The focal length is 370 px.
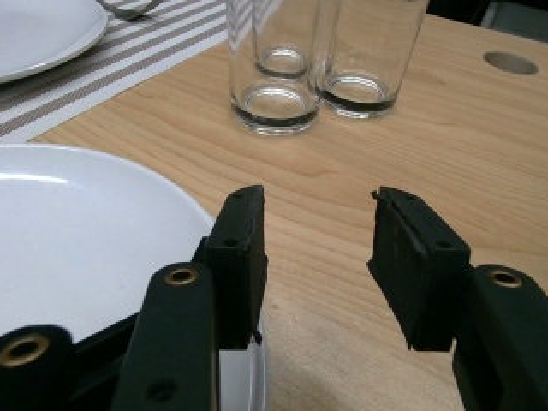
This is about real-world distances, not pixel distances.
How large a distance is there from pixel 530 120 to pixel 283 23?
0.663 feet

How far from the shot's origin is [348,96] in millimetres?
242

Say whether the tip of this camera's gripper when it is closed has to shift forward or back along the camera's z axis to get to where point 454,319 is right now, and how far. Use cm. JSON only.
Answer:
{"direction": "back", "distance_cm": 3.8}

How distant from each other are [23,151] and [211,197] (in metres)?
0.085

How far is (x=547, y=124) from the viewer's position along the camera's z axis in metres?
0.262

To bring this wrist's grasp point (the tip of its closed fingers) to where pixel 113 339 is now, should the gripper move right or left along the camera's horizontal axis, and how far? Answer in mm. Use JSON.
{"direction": "left", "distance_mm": 42}

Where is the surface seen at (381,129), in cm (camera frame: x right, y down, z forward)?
(7.1, -5.0, 24.2)

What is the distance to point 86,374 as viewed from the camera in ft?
0.208

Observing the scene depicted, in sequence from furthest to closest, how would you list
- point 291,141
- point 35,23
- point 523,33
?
point 523,33, point 35,23, point 291,141

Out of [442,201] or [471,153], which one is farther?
[471,153]

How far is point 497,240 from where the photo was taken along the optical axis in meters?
0.177

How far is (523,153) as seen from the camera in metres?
0.232

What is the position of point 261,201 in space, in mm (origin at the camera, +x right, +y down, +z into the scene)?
(-3, -1, 97)

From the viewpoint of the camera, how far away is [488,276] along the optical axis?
67 millimetres

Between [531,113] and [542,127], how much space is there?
1.9cm

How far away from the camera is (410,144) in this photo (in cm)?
23.1

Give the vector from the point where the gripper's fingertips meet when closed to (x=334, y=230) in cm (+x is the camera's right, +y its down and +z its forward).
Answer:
(1.5, 0.5, 6.5)

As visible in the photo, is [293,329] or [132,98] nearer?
[293,329]

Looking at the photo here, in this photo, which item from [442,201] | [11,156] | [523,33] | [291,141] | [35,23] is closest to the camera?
[11,156]

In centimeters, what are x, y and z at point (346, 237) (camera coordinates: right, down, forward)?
(3.4, 1.5, 17.4)

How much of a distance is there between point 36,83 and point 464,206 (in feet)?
0.923

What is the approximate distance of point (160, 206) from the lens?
15.6 cm

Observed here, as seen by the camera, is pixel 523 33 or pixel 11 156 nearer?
pixel 11 156

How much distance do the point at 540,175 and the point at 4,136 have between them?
1.027ft

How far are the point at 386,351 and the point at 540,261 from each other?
9.5 centimetres

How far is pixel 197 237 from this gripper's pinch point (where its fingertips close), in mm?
51

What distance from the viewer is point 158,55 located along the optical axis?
0.979 ft
